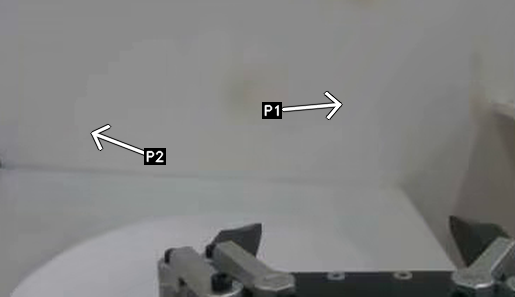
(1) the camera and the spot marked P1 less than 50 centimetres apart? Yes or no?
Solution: no
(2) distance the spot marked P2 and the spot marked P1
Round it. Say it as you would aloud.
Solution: thirty-eight centimetres
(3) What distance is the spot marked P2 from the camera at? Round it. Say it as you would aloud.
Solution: seventy-five centimetres
